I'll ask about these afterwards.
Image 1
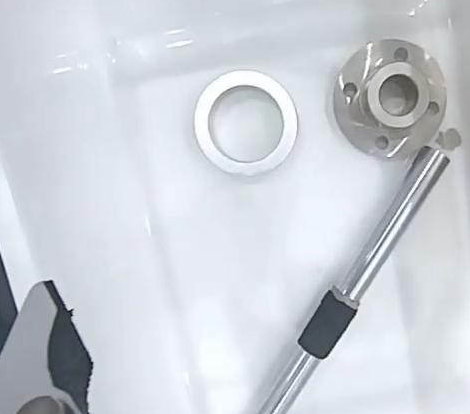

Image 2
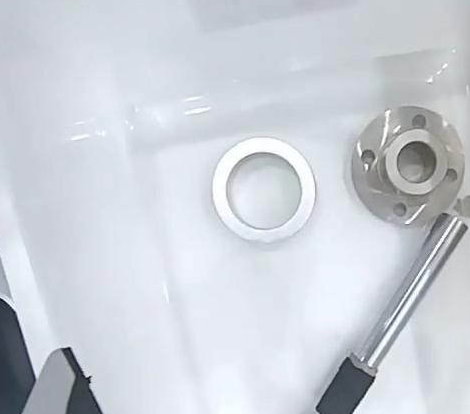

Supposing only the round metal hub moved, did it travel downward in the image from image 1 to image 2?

yes

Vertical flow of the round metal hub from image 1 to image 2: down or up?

down

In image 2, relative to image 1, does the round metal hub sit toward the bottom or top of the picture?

bottom

